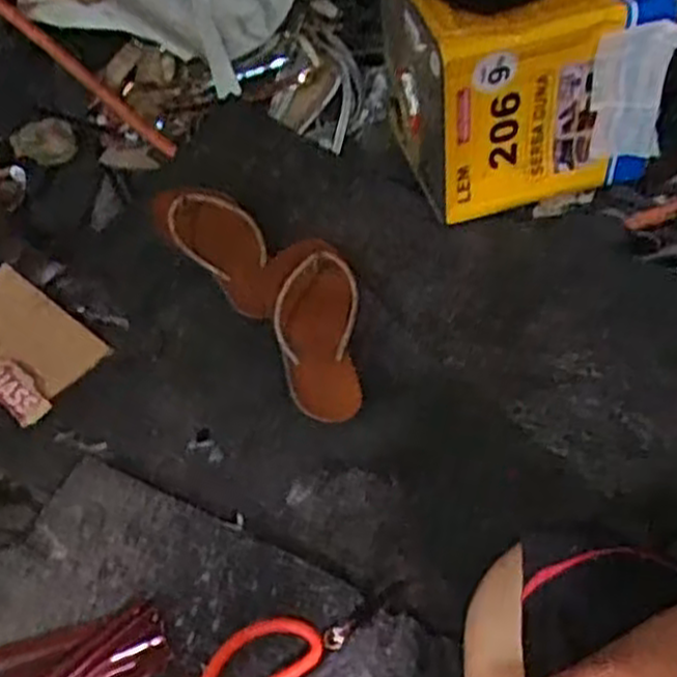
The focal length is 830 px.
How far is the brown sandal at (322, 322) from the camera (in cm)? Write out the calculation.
Endpoints: (314, 241), (321, 423)
Physical size ≈ 18.7 cm
Apparent size = sqrt((321 - 314)^2 + (423 - 241)^2) = 182 px
Distance from the camera = focal length * physical size / apparent size = 830 * 18.7 / 182 = 85.3 cm
